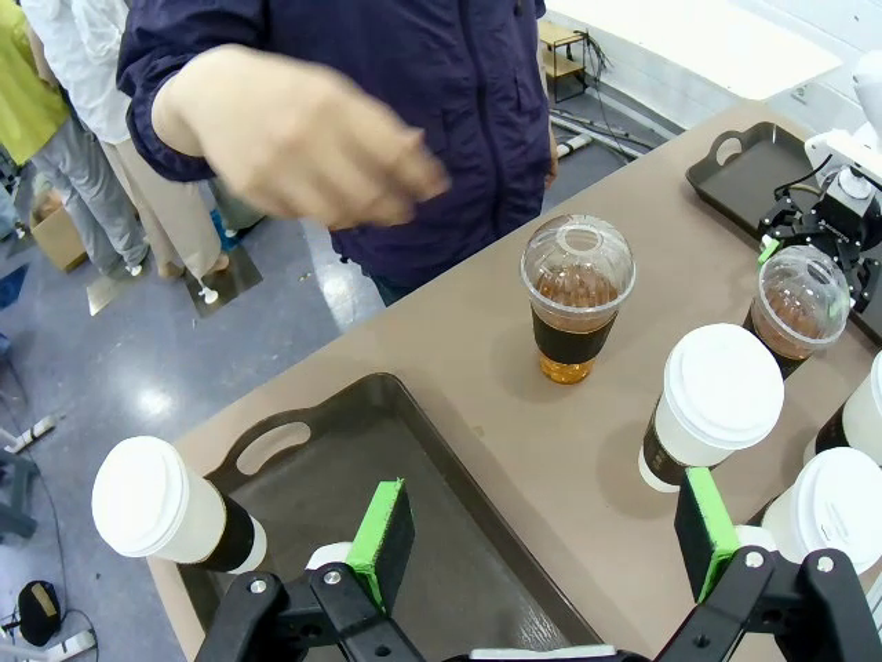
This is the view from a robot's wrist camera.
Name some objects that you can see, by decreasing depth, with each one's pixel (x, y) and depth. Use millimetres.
cardboard box: [53, 229]; 1905 mm
dark brown serving tray: [739, 175]; 623 mm
dark brown serving tray: [469, 584]; 395 mm
clear plastic cup: [578, 272]; 369 mm
clear plastic cup: [801, 304]; 318 mm
white paper coffee cup: [857, 424]; 299 mm
white paper coffee cup: [146, 501]; 292 mm
white paper coffee cup: [722, 395]; 283 mm
white paper coffee cup: [834, 501]; 228 mm

